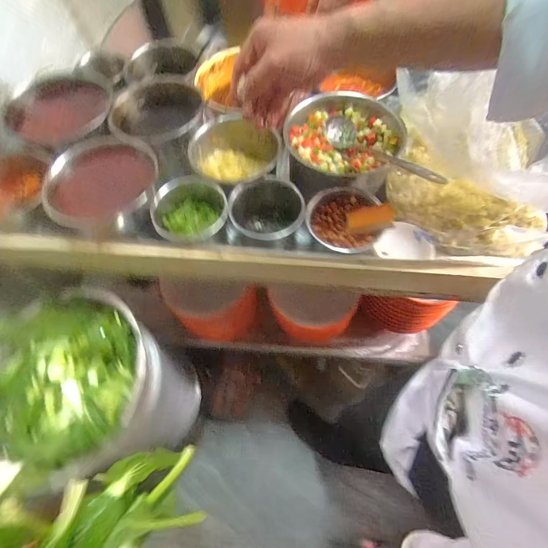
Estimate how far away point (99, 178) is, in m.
0.457
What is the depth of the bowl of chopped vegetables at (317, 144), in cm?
51.4
